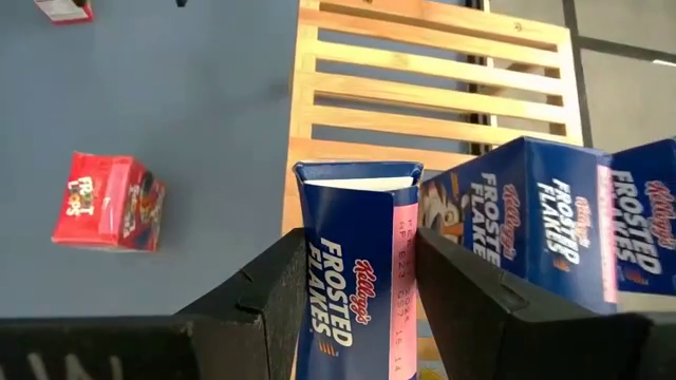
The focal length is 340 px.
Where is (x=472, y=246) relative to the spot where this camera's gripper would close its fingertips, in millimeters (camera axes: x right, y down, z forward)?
(55, 10, 56)

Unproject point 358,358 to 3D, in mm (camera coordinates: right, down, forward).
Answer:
(7, 52, 104)

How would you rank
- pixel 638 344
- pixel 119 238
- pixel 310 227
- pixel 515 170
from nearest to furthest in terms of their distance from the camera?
1. pixel 638 344
2. pixel 310 227
3. pixel 515 170
4. pixel 119 238

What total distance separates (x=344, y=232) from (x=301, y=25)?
0.716ft

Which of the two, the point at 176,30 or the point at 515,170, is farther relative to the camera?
the point at 176,30

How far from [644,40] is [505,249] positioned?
2.43 m

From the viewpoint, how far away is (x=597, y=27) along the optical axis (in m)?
1.76

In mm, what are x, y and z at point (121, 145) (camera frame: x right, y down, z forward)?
(-240, -48, 380)

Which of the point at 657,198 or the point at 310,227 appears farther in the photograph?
the point at 657,198

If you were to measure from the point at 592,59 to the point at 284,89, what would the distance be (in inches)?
76.32

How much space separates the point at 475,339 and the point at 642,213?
0.506 feet

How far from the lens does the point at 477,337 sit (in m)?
0.07

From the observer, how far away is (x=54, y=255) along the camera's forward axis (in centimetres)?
34.7

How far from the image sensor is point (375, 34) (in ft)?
0.90

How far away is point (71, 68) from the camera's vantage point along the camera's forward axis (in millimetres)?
385

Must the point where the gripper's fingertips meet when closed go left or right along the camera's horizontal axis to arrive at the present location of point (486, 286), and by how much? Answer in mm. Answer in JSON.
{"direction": "right", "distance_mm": 20}

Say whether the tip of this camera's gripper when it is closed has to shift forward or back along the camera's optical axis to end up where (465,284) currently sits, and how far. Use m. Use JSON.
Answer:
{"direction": "back", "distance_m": 0.035}

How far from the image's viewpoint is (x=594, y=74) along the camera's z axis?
66.66 inches

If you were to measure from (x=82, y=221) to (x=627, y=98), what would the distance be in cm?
225.1

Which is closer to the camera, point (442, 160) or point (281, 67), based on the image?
point (442, 160)

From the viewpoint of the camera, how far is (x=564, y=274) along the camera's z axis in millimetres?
130

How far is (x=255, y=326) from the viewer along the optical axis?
54 millimetres

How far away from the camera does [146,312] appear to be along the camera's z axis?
35.5 centimetres

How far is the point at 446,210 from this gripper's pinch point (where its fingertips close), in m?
0.10

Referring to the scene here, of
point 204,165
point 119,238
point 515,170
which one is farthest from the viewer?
point 204,165

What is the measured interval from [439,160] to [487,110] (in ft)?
0.22

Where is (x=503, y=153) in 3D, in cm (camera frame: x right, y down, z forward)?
(7.3, -1.5, 14.9)
